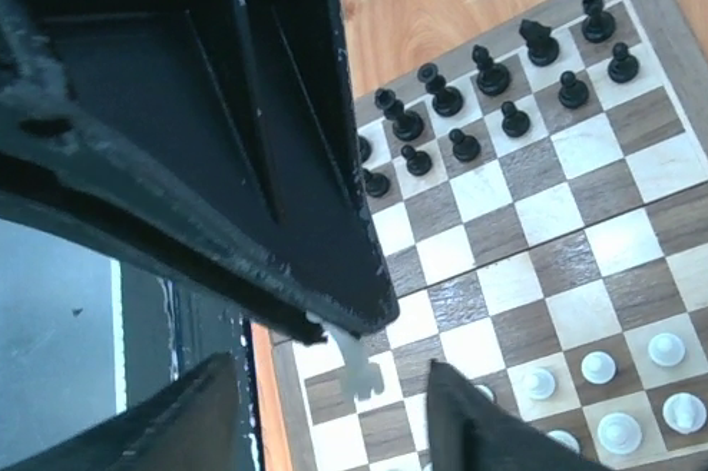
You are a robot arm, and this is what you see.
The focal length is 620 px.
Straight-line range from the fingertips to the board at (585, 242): 221 millimetres.
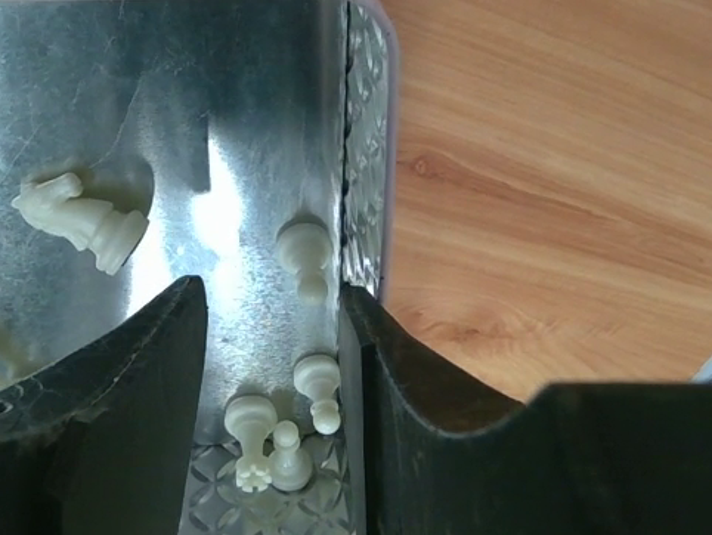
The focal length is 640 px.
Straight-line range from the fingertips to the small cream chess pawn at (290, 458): 81 millimetres.
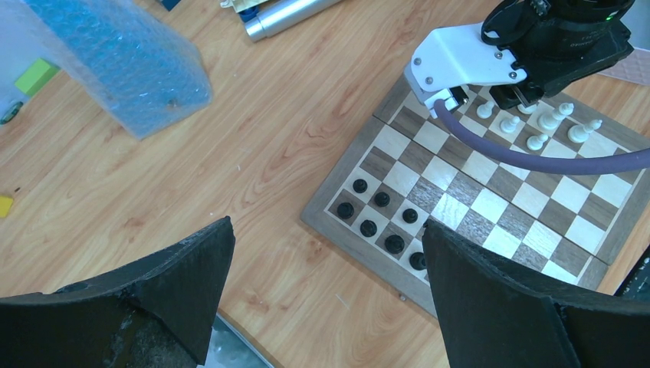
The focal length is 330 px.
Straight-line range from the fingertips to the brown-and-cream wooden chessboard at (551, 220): 302 millimetres.
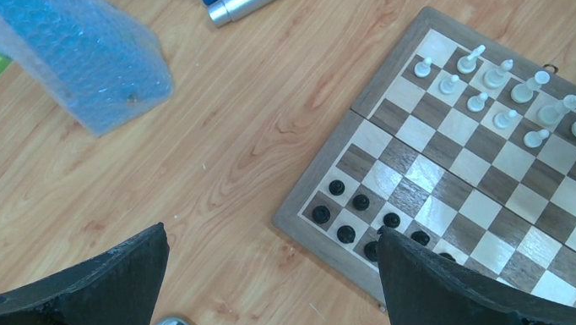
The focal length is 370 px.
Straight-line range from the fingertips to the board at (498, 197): 295 millimetres.
